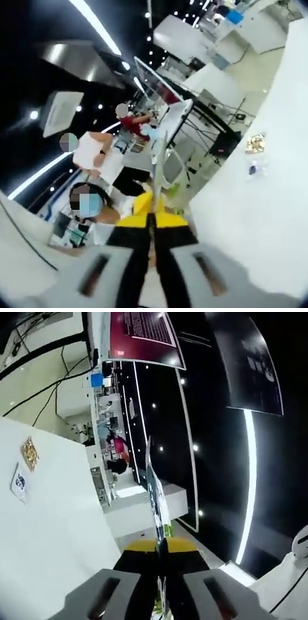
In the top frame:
Which is nearer to the camera, would you say: the spot at (69, 120) or the gold tag at (256, 142)?
the gold tag at (256, 142)

I need to know: is the spot at (55, 108) nearer the camera than the spot at (54, 130) is? (Y/N)
Y

Between the spot at (212, 147) and the spot at (262, 154), which is further from where the shot was taken?
the spot at (212, 147)

